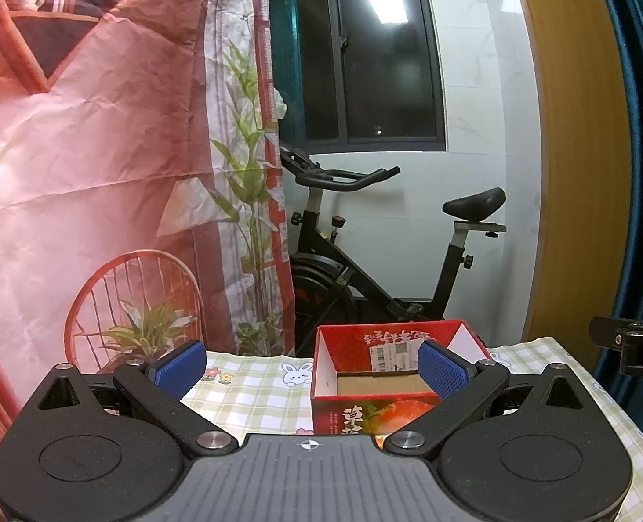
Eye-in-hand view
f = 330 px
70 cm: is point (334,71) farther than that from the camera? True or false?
true

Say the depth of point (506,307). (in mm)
1245 mm.

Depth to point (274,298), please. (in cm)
Its depth is about 117.1 cm.

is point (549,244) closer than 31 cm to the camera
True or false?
false

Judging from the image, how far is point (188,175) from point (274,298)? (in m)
They're about 0.576 m apart.

